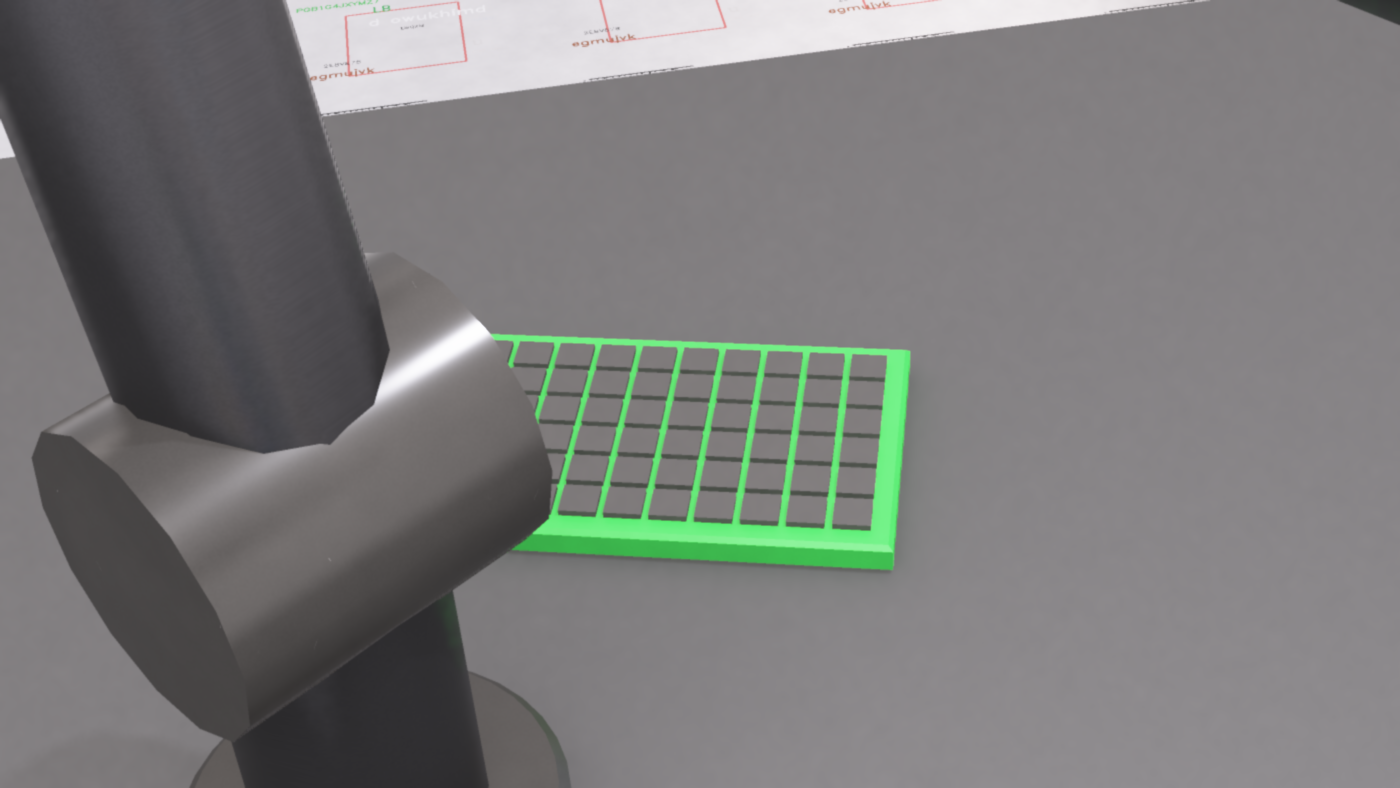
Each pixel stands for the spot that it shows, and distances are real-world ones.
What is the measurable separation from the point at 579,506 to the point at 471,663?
0.273ft

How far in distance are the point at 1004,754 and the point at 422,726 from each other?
232 millimetres

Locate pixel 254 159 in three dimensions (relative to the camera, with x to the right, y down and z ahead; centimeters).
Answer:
(-11.6, -6.1, 54.1)

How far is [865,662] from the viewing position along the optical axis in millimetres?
809

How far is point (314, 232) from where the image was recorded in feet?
1.843

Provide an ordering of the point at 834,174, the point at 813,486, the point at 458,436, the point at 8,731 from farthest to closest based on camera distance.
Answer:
the point at 834,174
the point at 813,486
the point at 8,731
the point at 458,436

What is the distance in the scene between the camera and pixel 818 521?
0.847 m

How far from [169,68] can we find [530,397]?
1.352 ft

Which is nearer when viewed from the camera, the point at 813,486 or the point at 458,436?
the point at 458,436

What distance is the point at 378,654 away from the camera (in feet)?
2.066

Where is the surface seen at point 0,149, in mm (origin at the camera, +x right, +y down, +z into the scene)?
(-862, -301, 2559)

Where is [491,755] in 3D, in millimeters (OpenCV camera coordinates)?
(-74, 129, 738)

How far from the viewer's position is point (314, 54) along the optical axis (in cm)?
269.5

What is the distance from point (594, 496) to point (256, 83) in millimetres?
359

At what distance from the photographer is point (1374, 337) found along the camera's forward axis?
0.945m

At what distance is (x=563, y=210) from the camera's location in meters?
1.059

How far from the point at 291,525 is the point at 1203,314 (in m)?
0.528

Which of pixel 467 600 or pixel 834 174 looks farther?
pixel 834 174

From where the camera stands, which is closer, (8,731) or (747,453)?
(8,731)

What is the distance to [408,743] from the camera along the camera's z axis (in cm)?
65.9

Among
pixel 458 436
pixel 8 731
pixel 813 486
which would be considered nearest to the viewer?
pixel 458 436

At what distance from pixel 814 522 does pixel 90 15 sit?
41.8 cm

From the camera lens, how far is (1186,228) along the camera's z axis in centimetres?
101.7
